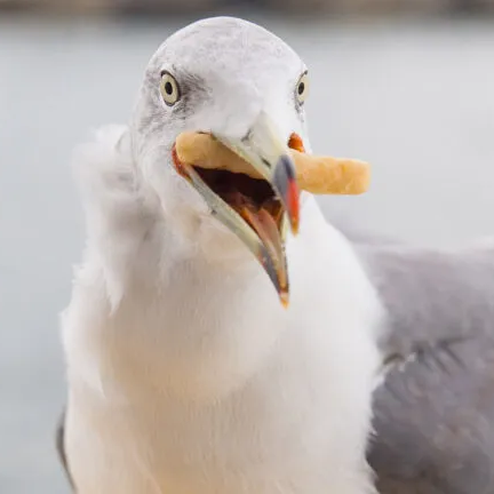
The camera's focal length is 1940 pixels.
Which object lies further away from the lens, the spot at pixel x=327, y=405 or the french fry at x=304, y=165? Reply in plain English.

For the spot at pixel x=327, y=405 versus the french fry at x=304, y=165, the deeper object is the spot at pixel x=327, y=405.

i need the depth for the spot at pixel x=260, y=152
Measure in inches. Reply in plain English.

The spot at pixel x=260, y=152 appears at a camera distance of 26.5 inches.

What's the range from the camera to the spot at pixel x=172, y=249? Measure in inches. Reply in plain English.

The z-distance from the camera to the spot at pixel x=172, y=249 is 30.0 inches.

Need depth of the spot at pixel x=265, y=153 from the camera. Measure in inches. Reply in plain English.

From where the picture was taken, the spot at pixel x=265, y=153 is about 26.4 inches away.

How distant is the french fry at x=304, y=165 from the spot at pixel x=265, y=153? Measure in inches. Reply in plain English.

Measured point to point, the spot at pixel x=265, y=153 and the french fry at x=304, y=165 are 1.0 inches apart.

